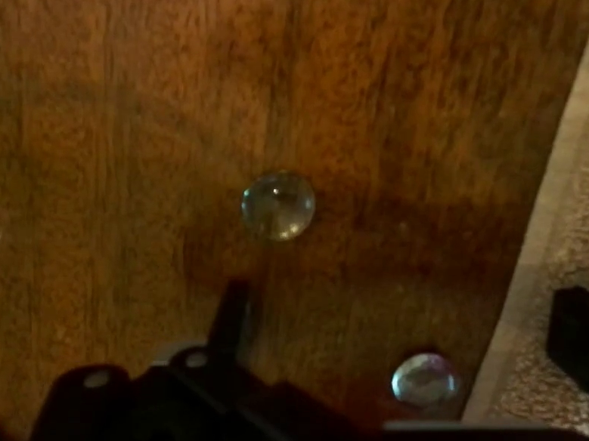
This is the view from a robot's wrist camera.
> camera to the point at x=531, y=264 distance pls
5.9in.
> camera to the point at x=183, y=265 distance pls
6.1in.
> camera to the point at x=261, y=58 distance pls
5.5in.
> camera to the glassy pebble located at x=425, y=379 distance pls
6.4in.
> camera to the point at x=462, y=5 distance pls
5.2in.
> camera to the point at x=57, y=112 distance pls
5.7in.
